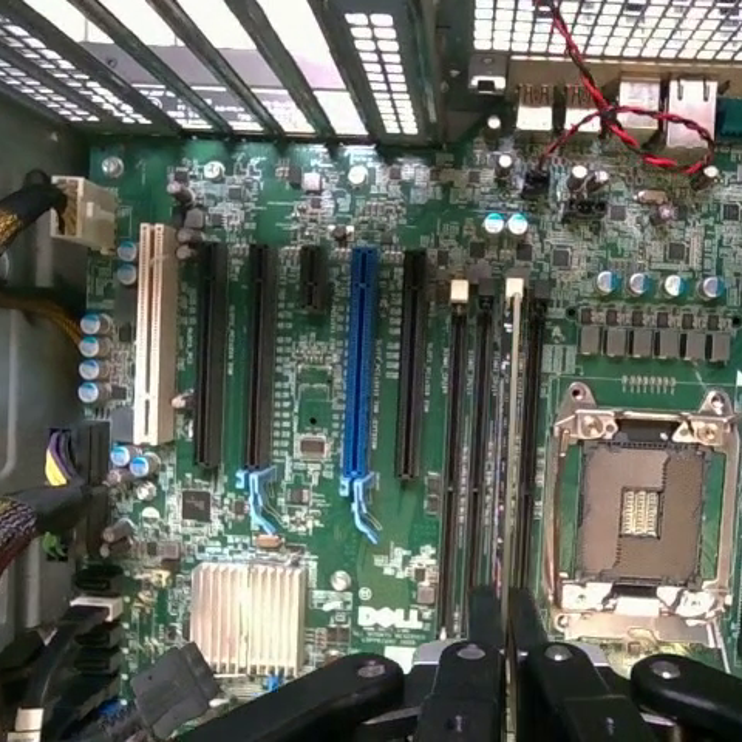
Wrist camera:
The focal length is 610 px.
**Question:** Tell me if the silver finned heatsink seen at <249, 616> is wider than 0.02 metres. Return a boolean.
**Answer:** True

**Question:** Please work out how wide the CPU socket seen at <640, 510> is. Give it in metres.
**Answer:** 0.078 metres

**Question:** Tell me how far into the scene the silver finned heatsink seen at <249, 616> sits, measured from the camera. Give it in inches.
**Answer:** 9.7 inches

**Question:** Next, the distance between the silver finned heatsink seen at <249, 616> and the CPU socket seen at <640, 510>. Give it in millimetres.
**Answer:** 165 millimetres

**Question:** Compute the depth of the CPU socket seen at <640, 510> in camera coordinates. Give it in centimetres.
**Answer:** 24.7 centimetres

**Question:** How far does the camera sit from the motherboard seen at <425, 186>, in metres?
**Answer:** 0.245 metres

